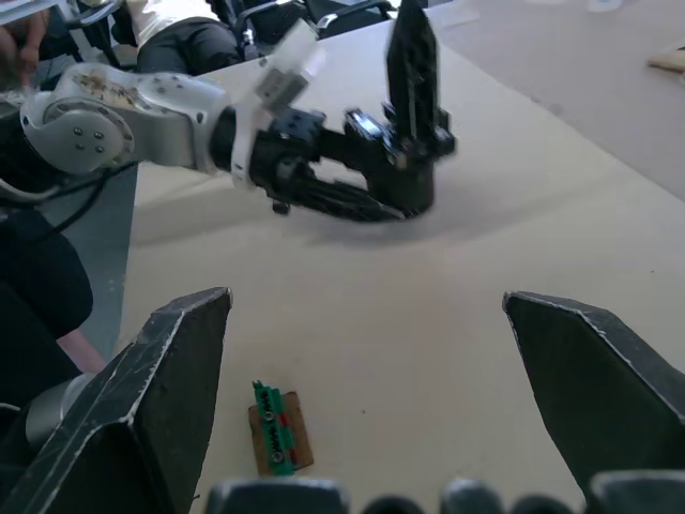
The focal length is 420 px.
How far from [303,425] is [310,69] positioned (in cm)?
20.0

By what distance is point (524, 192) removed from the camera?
1.038ft

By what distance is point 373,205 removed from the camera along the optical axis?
0.292m

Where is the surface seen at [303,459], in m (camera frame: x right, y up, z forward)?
(-0.019, -0.100, 0.202)

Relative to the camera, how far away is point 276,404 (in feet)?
0.715

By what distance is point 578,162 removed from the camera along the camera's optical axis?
331 mm

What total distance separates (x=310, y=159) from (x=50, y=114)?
168 millimetres

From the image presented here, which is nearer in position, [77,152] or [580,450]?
[580,450]

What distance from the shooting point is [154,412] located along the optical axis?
0.204 feet

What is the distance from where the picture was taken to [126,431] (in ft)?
0.185

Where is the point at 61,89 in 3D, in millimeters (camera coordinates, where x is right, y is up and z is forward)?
(-182, 105, 269)

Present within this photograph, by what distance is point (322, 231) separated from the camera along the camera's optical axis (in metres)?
0.322

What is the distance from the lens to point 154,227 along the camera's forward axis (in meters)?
0.362

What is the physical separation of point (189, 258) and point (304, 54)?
0.174 metres

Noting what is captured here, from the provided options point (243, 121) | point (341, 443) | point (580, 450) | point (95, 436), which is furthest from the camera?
point (243, 121)

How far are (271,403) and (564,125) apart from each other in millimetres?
338

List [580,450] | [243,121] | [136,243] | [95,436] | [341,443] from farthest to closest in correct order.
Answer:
[136,243], [243,121], [341,443], [580,450], [95,436]

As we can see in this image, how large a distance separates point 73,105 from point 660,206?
394 millimetres

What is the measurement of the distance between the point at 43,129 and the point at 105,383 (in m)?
0.281

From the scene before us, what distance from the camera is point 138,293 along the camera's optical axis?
306 millimetres

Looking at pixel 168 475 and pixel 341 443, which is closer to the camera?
pixel 168 475

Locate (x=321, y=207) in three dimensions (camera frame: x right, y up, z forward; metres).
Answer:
(-0.015, 0.031, 0.293)

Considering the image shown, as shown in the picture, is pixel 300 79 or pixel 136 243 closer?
pixel 300 79
